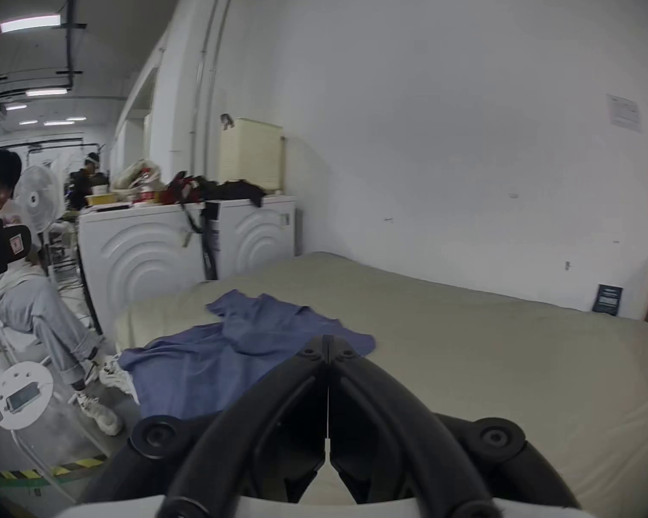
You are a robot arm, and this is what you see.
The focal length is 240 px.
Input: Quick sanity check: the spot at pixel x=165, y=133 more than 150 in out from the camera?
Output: No.
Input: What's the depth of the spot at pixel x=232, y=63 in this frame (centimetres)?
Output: 162.8 cm.
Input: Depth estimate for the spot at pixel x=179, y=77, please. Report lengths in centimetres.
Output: 133.6 cm.
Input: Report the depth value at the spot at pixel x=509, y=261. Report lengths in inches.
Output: 37.0 in.
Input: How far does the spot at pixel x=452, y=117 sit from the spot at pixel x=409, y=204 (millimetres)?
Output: 510 mm.
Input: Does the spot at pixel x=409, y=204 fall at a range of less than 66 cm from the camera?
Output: No.
